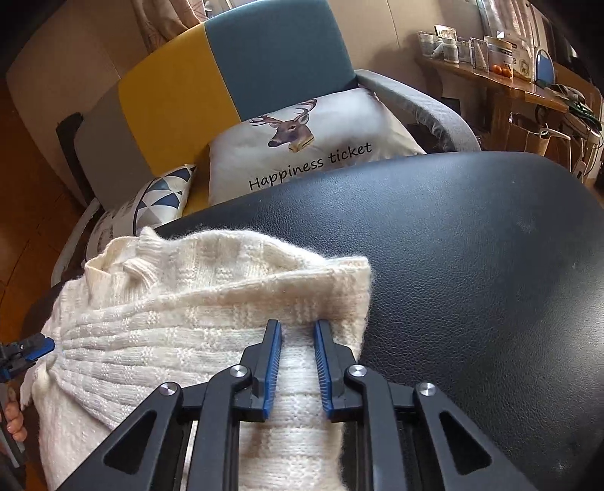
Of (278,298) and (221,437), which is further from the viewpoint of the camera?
(278,298)

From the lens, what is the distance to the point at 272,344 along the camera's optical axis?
10.1 centimetres

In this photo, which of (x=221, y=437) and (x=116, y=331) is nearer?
(x=221, y=437)

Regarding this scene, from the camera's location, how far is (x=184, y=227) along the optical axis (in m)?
0.25

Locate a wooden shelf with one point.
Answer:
(490, 76)

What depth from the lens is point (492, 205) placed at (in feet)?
0.48

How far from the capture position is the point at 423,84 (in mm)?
678

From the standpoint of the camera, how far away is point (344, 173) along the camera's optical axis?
0.22m

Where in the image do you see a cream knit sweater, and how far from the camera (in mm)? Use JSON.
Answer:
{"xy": [170, 340], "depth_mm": 141}

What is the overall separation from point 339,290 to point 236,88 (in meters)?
0.70

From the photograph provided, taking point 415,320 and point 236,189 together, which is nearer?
point 415,320

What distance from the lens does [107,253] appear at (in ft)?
0.76

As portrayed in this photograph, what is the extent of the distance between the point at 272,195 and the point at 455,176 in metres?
0.19

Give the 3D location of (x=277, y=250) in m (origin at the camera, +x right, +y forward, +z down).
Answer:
(-0.013, 0.155, -0.009)

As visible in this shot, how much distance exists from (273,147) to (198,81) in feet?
1.27

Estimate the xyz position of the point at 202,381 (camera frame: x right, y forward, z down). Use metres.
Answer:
(-0.057, 0.119, 0.071)

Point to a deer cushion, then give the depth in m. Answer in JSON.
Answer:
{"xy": [302, 150], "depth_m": 0.457}

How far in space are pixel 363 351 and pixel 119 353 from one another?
0.625ft

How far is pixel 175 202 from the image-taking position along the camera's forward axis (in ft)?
1.91

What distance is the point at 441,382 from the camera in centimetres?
9.5
